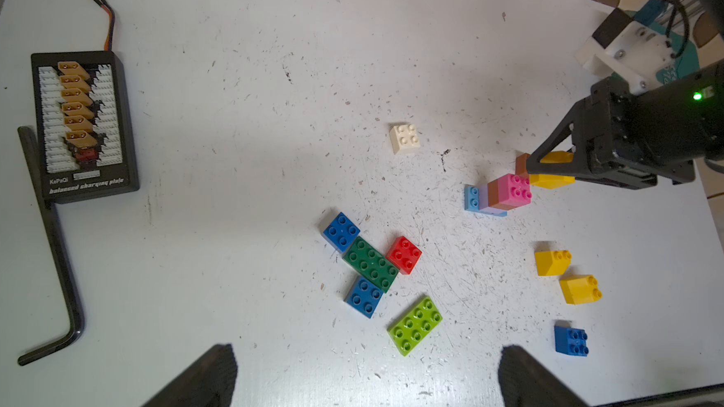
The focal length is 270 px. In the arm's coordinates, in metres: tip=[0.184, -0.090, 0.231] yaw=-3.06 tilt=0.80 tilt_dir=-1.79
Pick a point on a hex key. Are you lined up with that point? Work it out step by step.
Hex key: pixel (55, 256)
Where the gripper would land if it went straight down: (308, 312)
Gap right in the picture ~ -0.233 m
Gap up in the picture ~ 0.049 m
Picture right, in the arm's axes = (cos(yaw), sin(yaw)) = (cos(-3.06), sin(-3.06)) = (-0.997, -0.082)
Picture up, in the arm's axes = (-sin(yaw), cos(yaw)) = (0.082, -0.997)
Move = gap right * picture right + gap up * picture up = -0.233 * (-0.997, -0.082) + 0.049 * (0.082, -0.997) = (0.236, -0.030) m
New position = tip + move = (0.184, -0.090) + (0.236, -0.030) = (0.420, -0.120) m
Length of the move = sqrt(0.236**2 + (-0.030)**2) = 0.238 m
Lined up (within 0.02 m)? 0.238 >= 0.02, so no
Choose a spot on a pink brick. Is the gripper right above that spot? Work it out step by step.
Pink brick: pixel (513, 189)
Where the gripper would land if it went straight down: (308, 312)
Gap right in the picture ~ 0.234 m
Gap up in the picture ~ 0.132 m
Picture right, in the arm's axes = (cos(yaw), sin(yaw)) = (cos(-3.06), sin(-3.06)) = (-0.997, -0.082)
Picture up, in the arm's axes = (-sin(yaw), cos(yaw)) = (0.082, -0.997)
Move = gap right * picture right + gap up * picture up = 0.234 * (-0.997, -0.082) + 0.132 * (0.082, -0.997) = (-0.222, -0.151) m
New position = tip + move = (0.184, -0.090) + (-0.222, -0.151) = (-0.038, -0.241) m
Length of the move = sqrt((-0.222)**2 + (-0.151)**2) = 0.268 m
Lined up (within 0.02 m)? 0.268 >= 0.02, so no
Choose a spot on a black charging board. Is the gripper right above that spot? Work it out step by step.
Black charging board: pixel (83, 125)
Where the gripper would land if it went straight down: (308, 312)
Gap right in the picture ~ -0.225 m
Gap up in the picture ~ 0.165 m
Picture right, in the arm's axes = (cos(yaw), sin(yaw)) = (cos(-3.06), sin(-3.06)) = (-0.997, -0.082)
Picture up, in the arm's axes = (-sin(yaw), cos(yaw)) = (0.082, -0.997)
Move = gap right * picture right + gap up * picture up = -0.225 * (-0.997, -0.082) + 0.165 * (0.082, -0.997) = (0.238, -0.146) m
New position = tip + move = (0.184, -0.090) + (0.238, -0.146) = (0.422, -0.236) m
Length of the move = sqrt(0.238**2 + (-0.146)**2) = 0.279 m
Lined up (within 0.02 m)? 0.279 >= 0.02, so no
